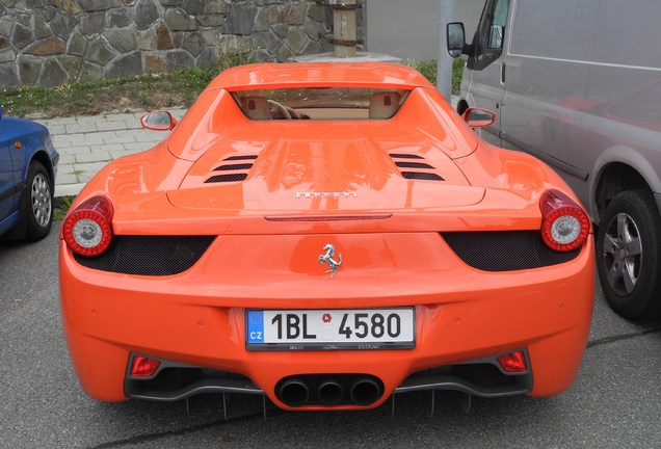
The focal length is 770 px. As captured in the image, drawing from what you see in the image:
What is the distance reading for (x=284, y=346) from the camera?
2.47 metres

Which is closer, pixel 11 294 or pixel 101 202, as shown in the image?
pixel 101 202

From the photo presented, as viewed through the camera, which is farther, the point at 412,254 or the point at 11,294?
the point at 11,294

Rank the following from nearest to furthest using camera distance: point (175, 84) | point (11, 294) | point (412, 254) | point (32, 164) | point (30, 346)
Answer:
1. point (412, 254)
2. point (30, 346)
3. point (11, 294)
4. point (32, 164)
5. point (175, 84)

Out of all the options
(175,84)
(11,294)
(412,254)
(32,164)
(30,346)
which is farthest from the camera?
(175,84)

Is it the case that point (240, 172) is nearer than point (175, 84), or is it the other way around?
point (240, 172)

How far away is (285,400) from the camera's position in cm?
256

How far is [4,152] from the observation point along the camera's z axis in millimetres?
5000

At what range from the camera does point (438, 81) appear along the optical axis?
805 cm

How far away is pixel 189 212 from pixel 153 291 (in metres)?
0.29

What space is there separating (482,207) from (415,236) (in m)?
0.27

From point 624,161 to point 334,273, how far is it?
2.22 metres

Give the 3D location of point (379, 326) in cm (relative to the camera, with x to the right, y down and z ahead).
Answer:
(16, 33, 248)

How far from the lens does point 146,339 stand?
2.54 metres

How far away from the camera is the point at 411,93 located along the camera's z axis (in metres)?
3.79

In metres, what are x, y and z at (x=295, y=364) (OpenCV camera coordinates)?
(-0.11, 0.45, 2.48)

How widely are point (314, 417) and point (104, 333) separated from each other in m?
0.94

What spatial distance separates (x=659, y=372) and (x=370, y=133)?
1704 mm

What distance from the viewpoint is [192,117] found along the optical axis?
3.56m

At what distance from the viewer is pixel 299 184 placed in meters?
2.74

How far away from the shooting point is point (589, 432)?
9.74 ft

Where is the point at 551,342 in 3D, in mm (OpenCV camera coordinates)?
(756, 404, 2633)

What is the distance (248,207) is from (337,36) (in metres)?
9.98
